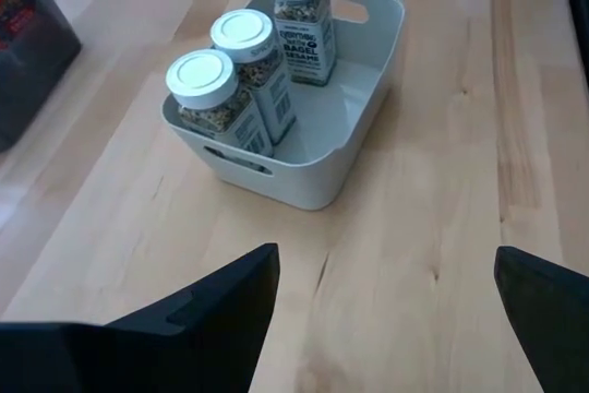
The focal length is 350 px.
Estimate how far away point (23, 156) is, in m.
0.348
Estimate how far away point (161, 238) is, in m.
0.300
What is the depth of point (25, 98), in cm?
36.2
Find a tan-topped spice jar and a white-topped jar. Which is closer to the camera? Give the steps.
Tan-topped spice jar: pixel (305, 31), depth ≈ 31.3 cm
White-topped jar: pixel (218, 110), depth ≈ 24.2 cm
Comparison: 24.2 < 31.3
Closer to the camera: white-topped jar
